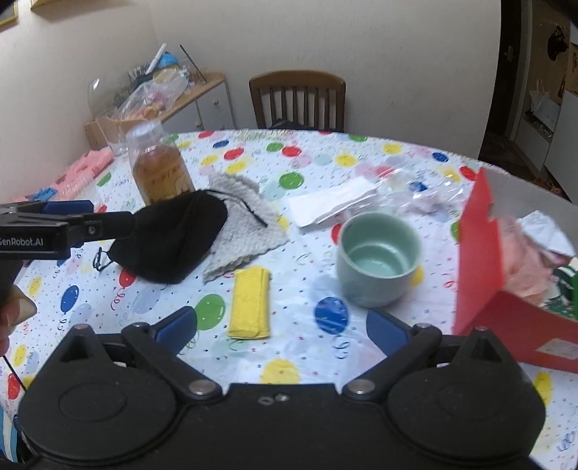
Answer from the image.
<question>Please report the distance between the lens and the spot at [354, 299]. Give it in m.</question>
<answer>0.275 m.</answer>
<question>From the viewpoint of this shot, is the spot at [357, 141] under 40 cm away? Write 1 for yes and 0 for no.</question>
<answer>0</answer>
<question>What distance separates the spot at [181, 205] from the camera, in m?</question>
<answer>0.299 m.</answer>
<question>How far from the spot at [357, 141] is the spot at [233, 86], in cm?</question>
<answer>88.7 cm.</answer>
